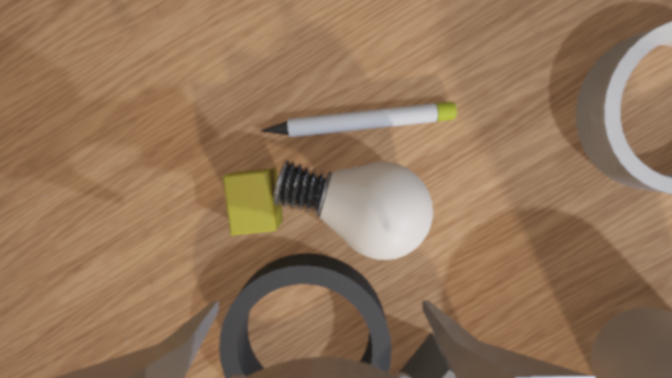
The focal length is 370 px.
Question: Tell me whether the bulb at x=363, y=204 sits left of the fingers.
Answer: no

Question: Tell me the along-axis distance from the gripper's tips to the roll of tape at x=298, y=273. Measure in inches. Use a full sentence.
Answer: The fingertips would come level with the roll of tape at x=298, y=273 after a forward move of 1.8 in.

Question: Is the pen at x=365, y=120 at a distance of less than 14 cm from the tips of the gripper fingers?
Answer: yes

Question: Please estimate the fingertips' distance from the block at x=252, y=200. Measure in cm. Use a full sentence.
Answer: Right now, the block at x=252, y=200 is 6.8 cm from the gripper tips.

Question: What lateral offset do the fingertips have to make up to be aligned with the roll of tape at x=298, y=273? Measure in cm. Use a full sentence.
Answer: In the left-right direction, the roll of tape at x=298, y=273 is displaced from the claw by 1.2 cm to the left.

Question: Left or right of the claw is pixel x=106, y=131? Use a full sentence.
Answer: Pixel x=106, y=131 is positioned to the gripper's left.

